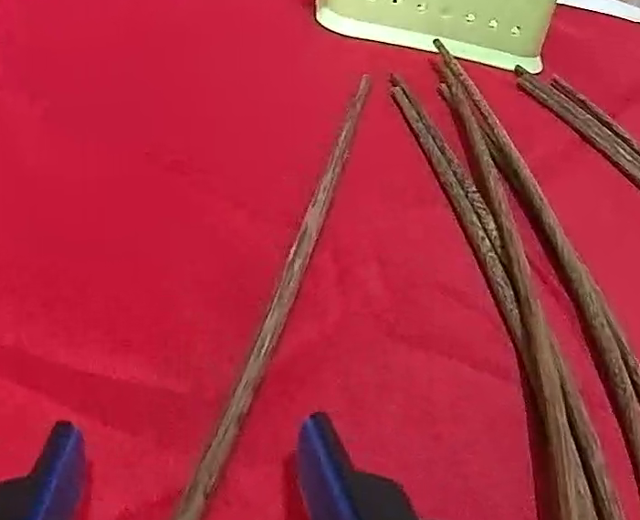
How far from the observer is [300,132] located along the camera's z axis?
23.6 cm

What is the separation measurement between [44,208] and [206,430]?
0.105 metres

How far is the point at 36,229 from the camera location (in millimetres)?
179

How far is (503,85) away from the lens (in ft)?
0.983

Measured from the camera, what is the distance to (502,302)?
188 mm

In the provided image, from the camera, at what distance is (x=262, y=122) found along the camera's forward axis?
237 mm

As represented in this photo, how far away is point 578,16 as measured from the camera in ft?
1.382

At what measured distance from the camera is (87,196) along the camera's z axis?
19.3 centimetres

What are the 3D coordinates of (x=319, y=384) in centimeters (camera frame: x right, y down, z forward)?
(0.0, 3.5, 15.9)

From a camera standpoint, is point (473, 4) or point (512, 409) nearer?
point (512, 409)

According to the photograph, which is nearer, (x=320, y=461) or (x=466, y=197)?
(x=320, y=461)

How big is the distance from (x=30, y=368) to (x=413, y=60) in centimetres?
25.1

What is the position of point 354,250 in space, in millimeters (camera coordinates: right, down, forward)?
(12, -3, 196)

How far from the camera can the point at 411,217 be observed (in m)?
0.212

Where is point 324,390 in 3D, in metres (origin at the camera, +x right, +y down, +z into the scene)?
(0.002, 0.037, 0.158)

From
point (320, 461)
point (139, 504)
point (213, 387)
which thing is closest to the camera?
point (320, 461)

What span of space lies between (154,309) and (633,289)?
0.188m

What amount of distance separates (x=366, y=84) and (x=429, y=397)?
16.4cm

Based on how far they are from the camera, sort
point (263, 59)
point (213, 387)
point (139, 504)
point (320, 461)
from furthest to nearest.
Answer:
point (263, 59) → point (213, 387) → point (139, 504) → point (320, 461)

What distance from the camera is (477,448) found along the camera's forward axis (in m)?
0.154

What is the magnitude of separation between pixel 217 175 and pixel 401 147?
82 millimetres

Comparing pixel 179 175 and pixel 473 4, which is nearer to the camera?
pixel 179 175
